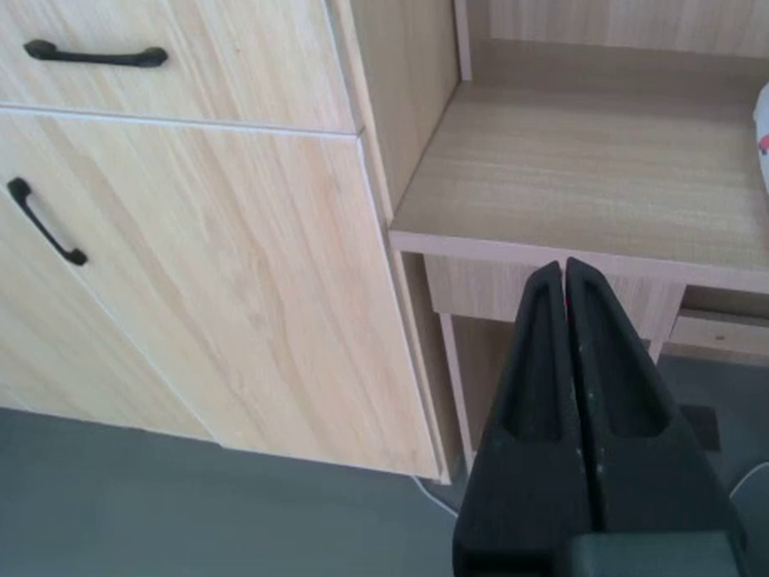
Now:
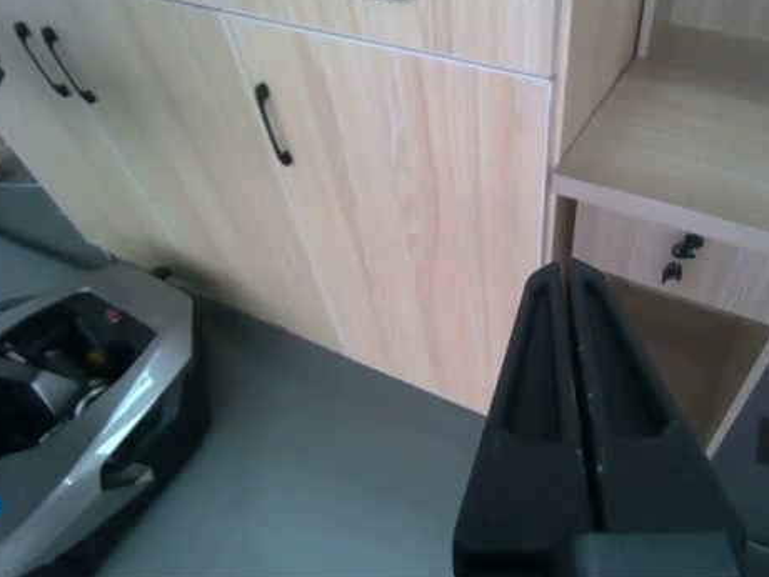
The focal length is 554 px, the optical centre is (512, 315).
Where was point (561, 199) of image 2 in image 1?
[406, 254]
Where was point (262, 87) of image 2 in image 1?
[18, 183]
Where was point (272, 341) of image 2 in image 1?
[131, 445]
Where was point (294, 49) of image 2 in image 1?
[45, 136]
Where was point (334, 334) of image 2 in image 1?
[199, 426]
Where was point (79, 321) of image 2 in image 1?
out of view
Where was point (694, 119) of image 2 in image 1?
[530, 141]
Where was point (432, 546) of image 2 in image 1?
out of view
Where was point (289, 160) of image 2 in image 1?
[83, 259]
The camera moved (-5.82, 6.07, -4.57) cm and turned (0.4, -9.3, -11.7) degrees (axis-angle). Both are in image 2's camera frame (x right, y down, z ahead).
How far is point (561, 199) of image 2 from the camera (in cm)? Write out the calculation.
Same point in image 1: (406, 254)
Lens distortion: small
Corrected for the turn = (406, 254) rotated by (-0.4, 9.3, 11.7) degrees = (510, 248)
Parallax in x = 510 - 561 = -51 px
Pixels from centre = 510 - 512 = -2 px
Depth = (focal length * move right - pixels from centre * move ahead) / parallax = (554 * (-5.82) - (-2) * (-4.57)) / (-51) = (-3224.28 - 9.14) / (-51) = -3233.42 / (-51) = 63.4 cm
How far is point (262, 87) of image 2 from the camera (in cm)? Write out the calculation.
Same point in image 1: (18, 183)
Lens distortion: small
Corrected for the turn = (18, 183) rotated by (-0.4, 9.3, 11.7) degrees = (191, 124)
Parallax in x = 191 - 262 = -71 px
Pixels from centre = 191 - 512 = -321 px
Depth = (focal length * move right - pixels from centre * move ahead) / parallax = (554 * (-5.82) - (-321) * (-4.57)) / (-71) = (-3224.28 - 1466.97) / (-71) = -4691.25 / (-71) = 66.1 cm
